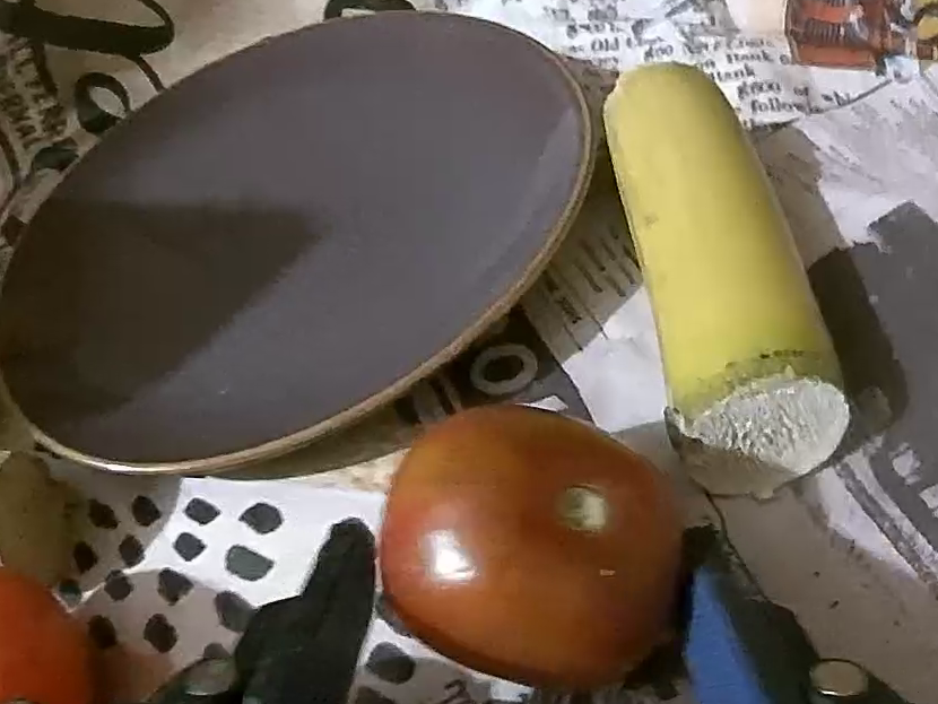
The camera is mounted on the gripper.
I'm wondering how far the dark round plate seen at (340, 199) is from the red tomato seen at (528, 536). (Unit: inches) Just the number.
5.6
Is the red tomato seen at (528, 536) more than 3 inches wide, edge to edge? (yes/no)
no
Please report the distance between the lens and the dark round plate. (Unit: inches) Just the number.
8.0
